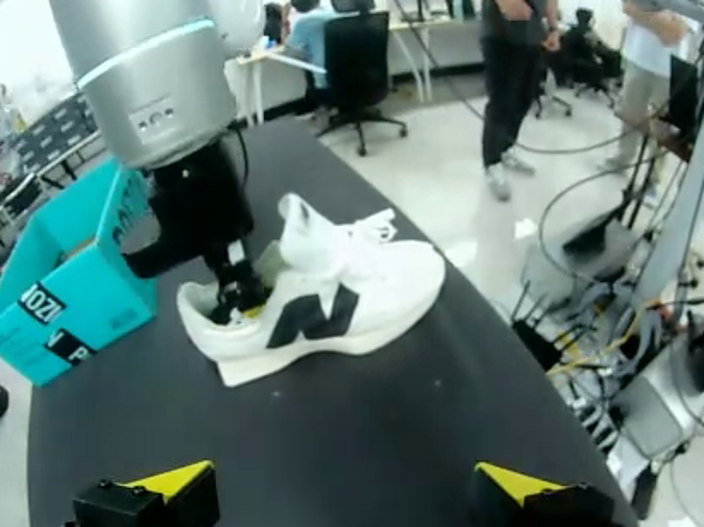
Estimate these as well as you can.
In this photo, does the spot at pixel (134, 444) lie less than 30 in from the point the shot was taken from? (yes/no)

Yes.

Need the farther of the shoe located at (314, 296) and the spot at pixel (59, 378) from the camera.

I'd go with the spot at pixel (59, 378).

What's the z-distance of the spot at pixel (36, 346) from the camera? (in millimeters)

About 385 mm from the camera.

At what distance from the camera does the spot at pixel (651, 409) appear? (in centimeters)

Around 66.0 cm.

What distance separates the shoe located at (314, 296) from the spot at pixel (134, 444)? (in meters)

About 0.286 m apart.

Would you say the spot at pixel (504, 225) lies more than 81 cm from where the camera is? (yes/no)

Yes.

